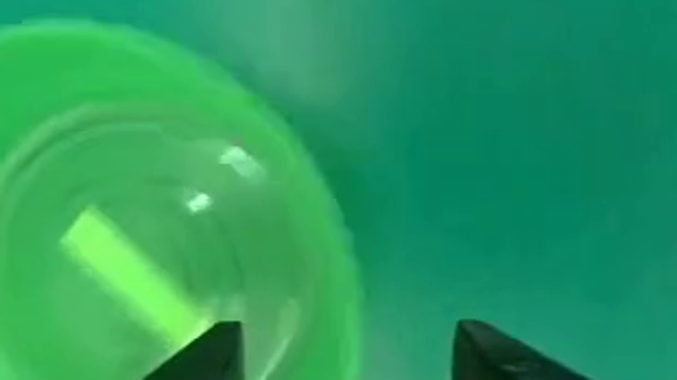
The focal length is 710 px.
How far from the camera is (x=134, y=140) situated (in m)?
0.185

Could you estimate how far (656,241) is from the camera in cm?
18.0

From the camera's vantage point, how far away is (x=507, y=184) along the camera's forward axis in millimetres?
181

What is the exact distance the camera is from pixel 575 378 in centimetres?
8.6

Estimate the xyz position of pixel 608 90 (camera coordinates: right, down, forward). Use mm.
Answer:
(65, -24, 178)

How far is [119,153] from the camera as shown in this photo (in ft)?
0.614

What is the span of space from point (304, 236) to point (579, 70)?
78mm

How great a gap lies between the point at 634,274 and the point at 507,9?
2.86 inches

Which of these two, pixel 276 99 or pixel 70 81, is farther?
pixel 276 99

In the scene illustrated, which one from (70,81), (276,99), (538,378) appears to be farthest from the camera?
(276,99)

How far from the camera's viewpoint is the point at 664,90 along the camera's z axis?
0.178 meters

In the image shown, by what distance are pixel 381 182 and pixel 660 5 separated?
0.078 metres

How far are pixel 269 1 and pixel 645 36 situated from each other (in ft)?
0.300

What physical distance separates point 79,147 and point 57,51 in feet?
0.139

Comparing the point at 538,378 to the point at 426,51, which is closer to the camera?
the point at 538,378

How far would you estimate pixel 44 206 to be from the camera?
0.616 ft

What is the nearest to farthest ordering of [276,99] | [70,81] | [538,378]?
[538,378]
[70,81]
[276,99]

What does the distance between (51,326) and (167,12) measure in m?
0.092

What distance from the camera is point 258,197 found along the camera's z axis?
0.184m

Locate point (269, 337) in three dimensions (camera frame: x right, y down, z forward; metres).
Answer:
(-0.019, 0.039, 0.188)

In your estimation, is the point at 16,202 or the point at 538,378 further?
the point at 16,202

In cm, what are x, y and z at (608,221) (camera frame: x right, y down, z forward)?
(6.7, 0.8, 18.1)

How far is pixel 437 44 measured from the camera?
180 millimetres
